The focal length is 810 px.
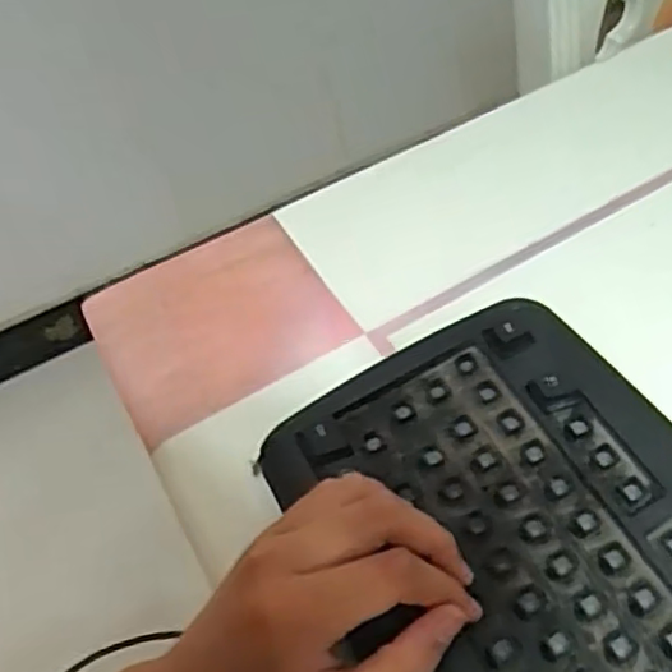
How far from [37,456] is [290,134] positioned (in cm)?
71.8

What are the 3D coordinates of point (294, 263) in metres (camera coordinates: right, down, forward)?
(-0.021, -0.040, 0.458)

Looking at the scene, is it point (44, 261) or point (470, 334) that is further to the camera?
point (44, 261)

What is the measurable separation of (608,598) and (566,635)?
2.2 cm

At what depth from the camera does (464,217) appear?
0.54m

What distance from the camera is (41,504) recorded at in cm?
136.1

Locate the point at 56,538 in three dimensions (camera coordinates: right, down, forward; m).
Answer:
(-0.419, 0.310, 1.356)

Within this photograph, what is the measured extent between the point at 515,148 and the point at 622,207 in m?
0.11

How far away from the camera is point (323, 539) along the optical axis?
11.69 inches

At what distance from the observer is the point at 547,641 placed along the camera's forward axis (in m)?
0.30

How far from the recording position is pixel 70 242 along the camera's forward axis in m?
1.15

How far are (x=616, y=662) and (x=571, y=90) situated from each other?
37.0 cm

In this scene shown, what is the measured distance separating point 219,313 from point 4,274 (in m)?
0.85

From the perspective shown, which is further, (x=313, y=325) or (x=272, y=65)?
(x=272, y=65)

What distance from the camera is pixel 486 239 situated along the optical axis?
55.7 centimetres

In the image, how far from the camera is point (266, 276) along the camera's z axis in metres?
0.45

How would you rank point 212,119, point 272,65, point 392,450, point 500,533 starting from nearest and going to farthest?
point 500,533 → point 392,450 → point 272,65 → point 212,119

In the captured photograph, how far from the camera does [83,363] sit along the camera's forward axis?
1.36 metres

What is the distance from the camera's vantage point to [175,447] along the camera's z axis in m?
0.41

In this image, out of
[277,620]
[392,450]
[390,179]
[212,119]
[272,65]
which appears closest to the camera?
[277,620]

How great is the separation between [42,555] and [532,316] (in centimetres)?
115.9

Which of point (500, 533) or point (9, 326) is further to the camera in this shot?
point (9, 326)

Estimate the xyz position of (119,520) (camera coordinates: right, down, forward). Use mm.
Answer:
(-331, 289, 1368)
